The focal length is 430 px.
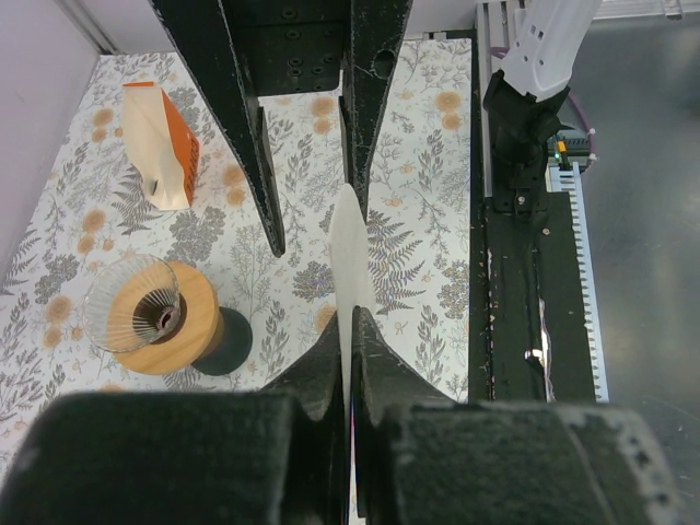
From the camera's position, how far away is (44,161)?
0.73 meters

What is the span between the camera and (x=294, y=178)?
2.154 feet

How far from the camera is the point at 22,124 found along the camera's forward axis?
2.288 ft

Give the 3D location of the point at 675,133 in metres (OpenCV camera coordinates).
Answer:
(0.444, -0.181, 0.591)

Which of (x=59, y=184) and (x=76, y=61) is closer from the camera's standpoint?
(x=59, y=184)

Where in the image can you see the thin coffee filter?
[348,257]

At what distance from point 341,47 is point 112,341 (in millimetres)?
361

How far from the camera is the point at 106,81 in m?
0.80

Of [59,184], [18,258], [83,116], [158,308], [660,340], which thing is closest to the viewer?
[158,308]

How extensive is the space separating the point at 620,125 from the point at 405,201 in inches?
12.91

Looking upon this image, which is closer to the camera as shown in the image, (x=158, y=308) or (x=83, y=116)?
(x=158, y=308)

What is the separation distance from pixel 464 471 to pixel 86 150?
0.88m

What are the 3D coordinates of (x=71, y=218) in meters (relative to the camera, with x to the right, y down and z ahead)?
(-0.463, -0.074, 0.690)

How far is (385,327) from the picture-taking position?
0.55 meters

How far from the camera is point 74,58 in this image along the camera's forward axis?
795mm

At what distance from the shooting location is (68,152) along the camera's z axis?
745 millimetres

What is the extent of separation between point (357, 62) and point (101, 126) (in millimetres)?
784

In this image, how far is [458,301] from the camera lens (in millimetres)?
551
